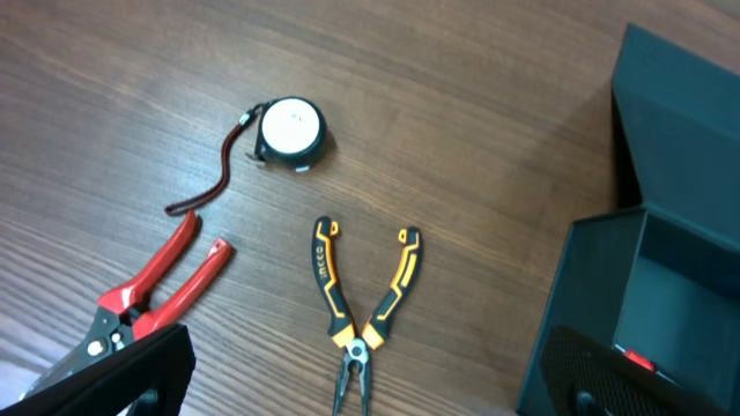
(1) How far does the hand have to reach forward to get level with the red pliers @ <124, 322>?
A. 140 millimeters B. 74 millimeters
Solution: A
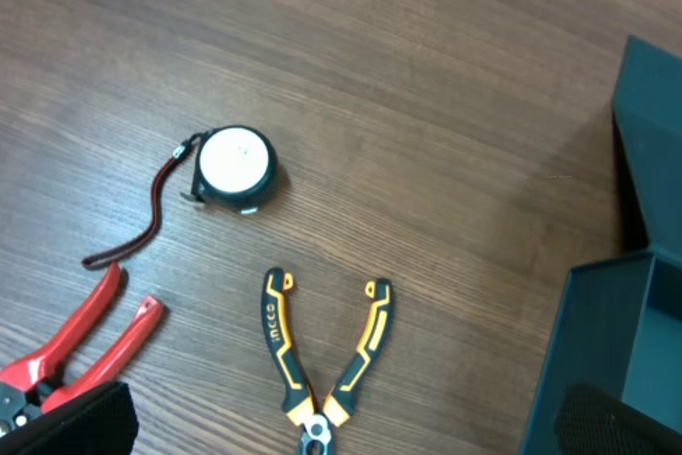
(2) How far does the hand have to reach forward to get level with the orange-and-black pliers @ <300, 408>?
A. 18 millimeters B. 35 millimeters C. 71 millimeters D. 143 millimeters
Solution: D
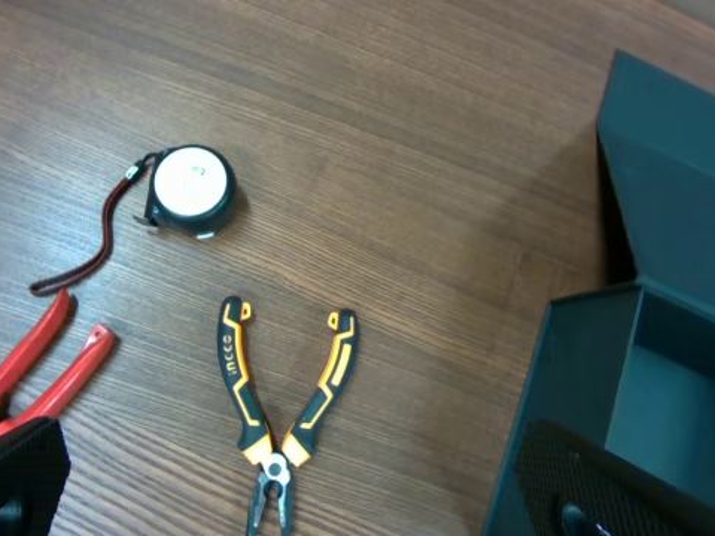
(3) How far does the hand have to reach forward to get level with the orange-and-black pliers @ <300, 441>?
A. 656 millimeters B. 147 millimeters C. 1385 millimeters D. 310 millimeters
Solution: B
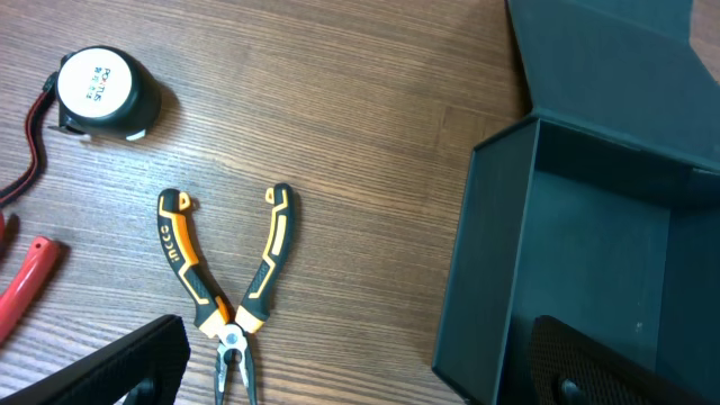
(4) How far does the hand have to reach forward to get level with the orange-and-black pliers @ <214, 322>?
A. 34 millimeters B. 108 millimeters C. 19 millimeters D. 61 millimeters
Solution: B
